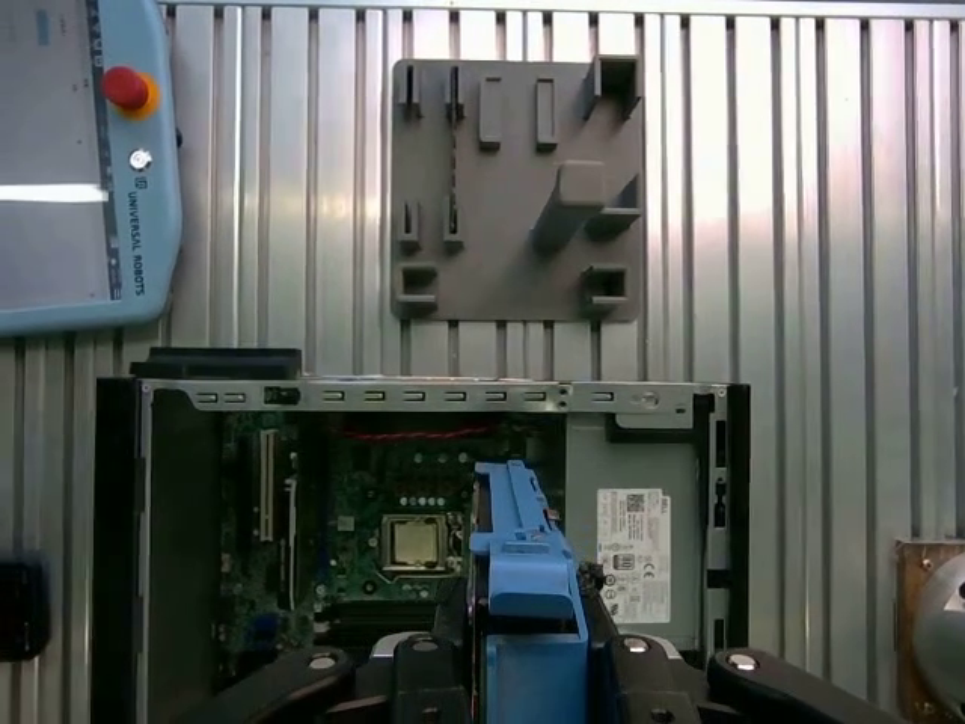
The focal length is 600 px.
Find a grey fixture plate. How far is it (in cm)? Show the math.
Position in the image: (513, 198)
Opposite edges: (518, 62), (518, 320)
Span in pixels = 320 - 62 = 258 px
Actual span: about 21.4 cm
Distance from the camera = focal length * actual span / span in pixels = 600 * 21.4 / 258 = 49.8 cm
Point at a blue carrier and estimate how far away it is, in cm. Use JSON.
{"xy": [520, 528], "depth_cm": 17.3}
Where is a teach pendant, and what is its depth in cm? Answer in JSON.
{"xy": [76, 151], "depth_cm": 45.7}
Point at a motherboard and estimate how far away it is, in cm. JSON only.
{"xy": [400, 528], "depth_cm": 47.3}
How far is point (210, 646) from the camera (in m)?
0.45
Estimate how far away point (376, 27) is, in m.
0.50
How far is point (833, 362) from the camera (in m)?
0.51
